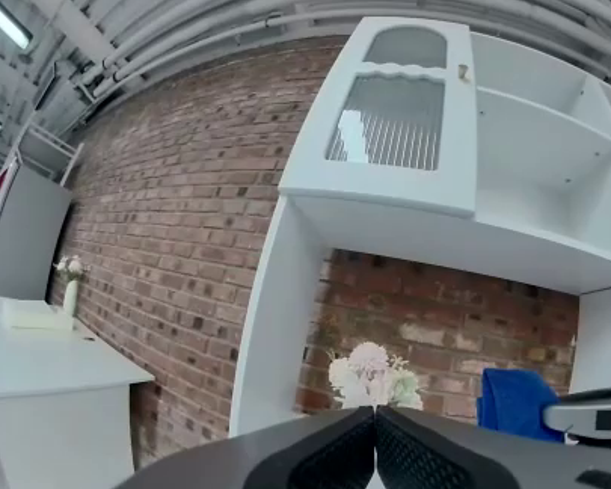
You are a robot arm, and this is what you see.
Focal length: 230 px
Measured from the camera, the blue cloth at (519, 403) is 4.8 inches away.
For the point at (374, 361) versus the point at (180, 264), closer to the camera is the point at (374, 361).
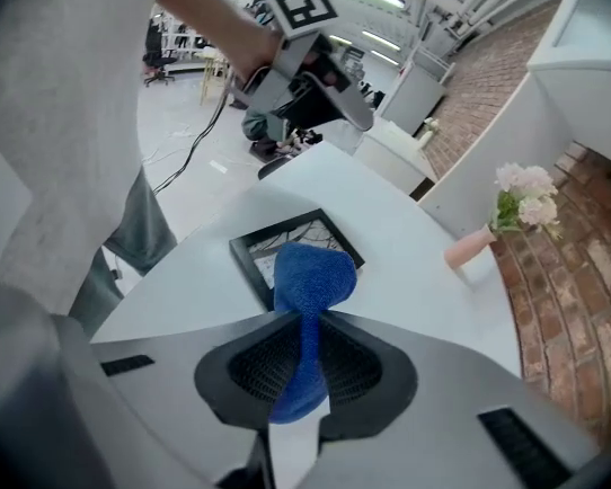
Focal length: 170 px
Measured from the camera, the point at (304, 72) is 5.2 inches away.
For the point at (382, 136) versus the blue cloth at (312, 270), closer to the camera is the blue cloth at (312, 270).
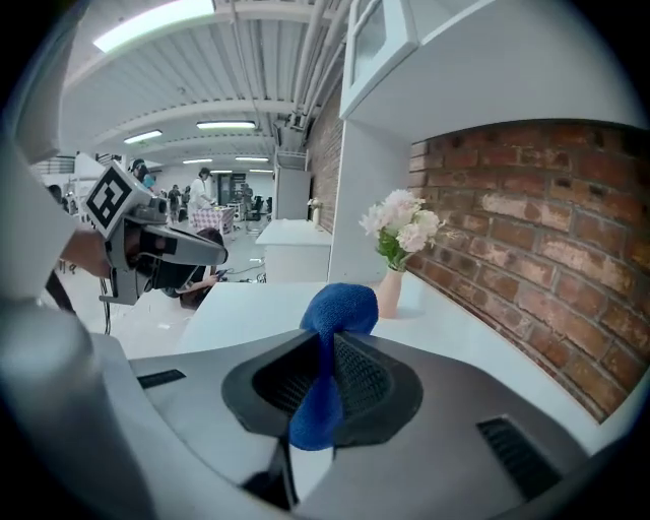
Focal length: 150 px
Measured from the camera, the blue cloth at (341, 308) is 4.2 inches away.
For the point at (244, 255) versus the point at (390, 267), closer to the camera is the point at (390, 267).
